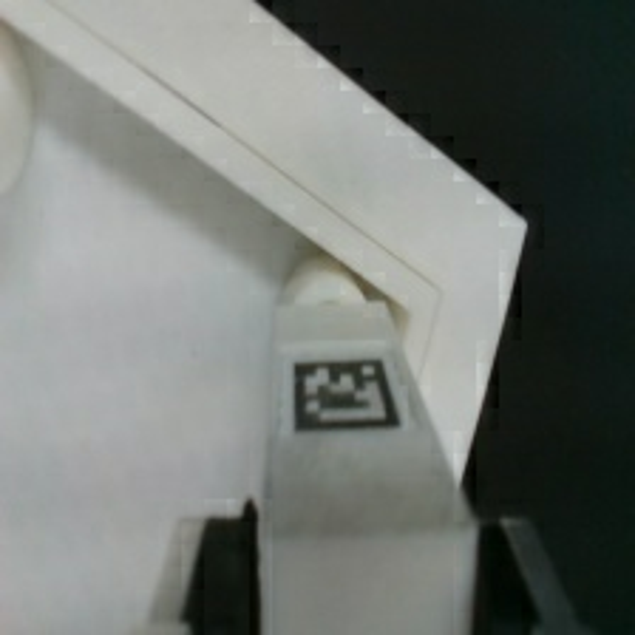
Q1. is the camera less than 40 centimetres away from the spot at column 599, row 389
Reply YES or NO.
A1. YES

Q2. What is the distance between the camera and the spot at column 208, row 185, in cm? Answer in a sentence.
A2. Relative to the camera, the spot at column 208, row 185 sits at a depth of 14.5 centimetres.

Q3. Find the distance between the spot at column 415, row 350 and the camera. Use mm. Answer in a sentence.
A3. The camera sees the spot at column 415, row 350 at a depth of 133 millimetres.

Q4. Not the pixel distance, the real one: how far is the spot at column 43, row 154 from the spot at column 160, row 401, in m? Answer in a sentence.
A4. Between the spot at column 43, row 154 and the spot at column 160, row 401, the distance is 0.056 metres.

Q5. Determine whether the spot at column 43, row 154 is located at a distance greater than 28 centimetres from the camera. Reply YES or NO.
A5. NO

